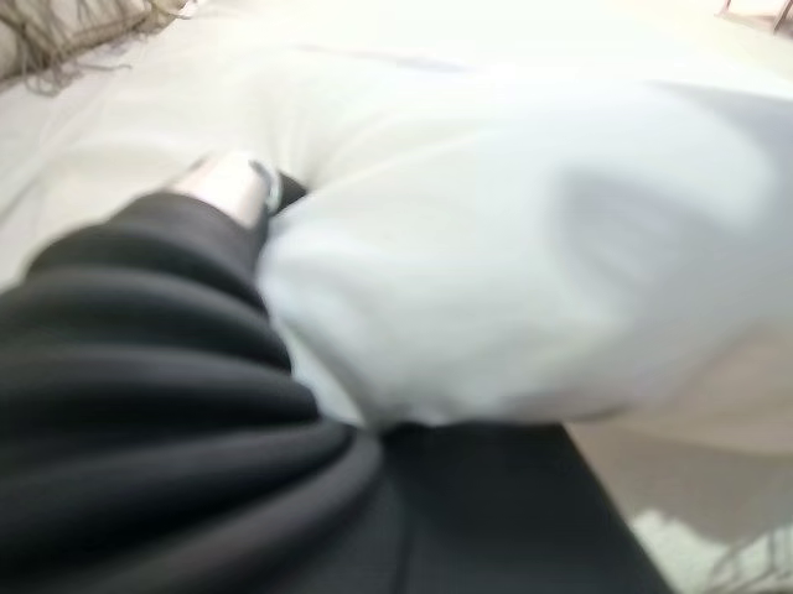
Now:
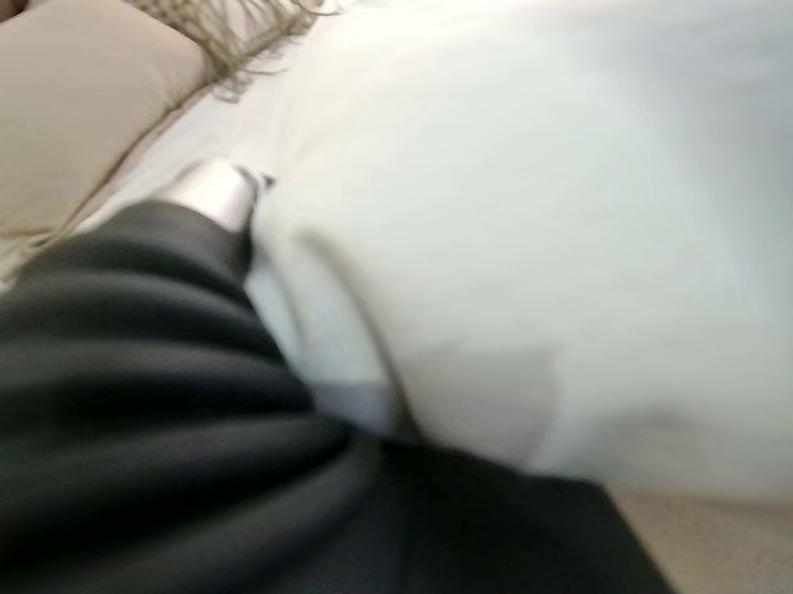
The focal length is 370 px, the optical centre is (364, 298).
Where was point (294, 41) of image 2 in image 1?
[142, 39]
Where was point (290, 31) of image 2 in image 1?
[138, 29]
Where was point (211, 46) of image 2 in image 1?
[28, 31]
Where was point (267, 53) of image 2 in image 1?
[106, 48]
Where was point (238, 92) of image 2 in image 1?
[60, 85]
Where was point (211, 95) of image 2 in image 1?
[23, 86]
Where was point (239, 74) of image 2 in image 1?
[65, 67]
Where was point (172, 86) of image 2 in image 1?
out of view
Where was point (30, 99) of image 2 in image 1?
out of view
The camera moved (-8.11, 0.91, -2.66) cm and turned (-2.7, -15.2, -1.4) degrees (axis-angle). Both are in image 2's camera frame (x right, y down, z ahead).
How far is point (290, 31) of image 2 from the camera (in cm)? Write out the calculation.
Same point in image 1: (138, 29)
Lens distortion: small
With the camera's turn undone = (138, 29) rotated by (2.7, 15.2, 1.4) degrees = (257, 30)
Shift in x = 257 − 290 = -33 px
Pixels from centre = 257 − 364 = -107 px
Depth = (focal length × move right − pixels from centre × move ahead) / shift = (370 × (-8.11) − (-107) × (-2.66)) / (-33) = (-3000.7 − 284.62) / (-33) = -3285.32 / (-33) = 99.6 cm
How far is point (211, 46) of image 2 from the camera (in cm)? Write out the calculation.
Same point in image 1: (28, 31)
Lens distortion: too large to triangulate
Estimated depth ≈ 81.8 cm
